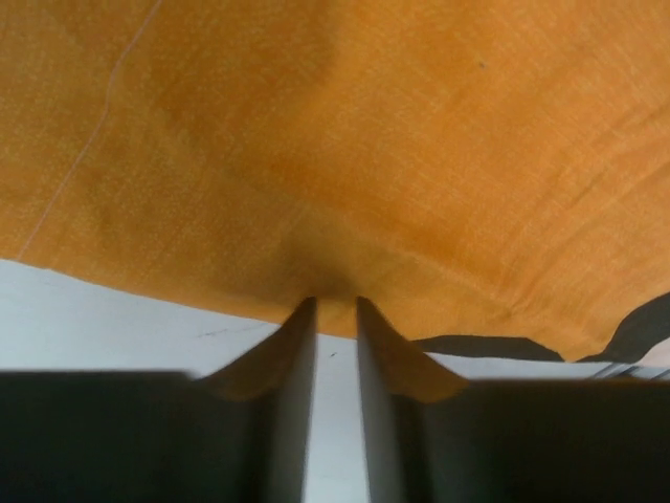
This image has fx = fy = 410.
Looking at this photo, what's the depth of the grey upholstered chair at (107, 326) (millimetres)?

No grey upholstered chair in this image

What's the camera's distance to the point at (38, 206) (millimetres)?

131

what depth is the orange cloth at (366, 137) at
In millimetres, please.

117

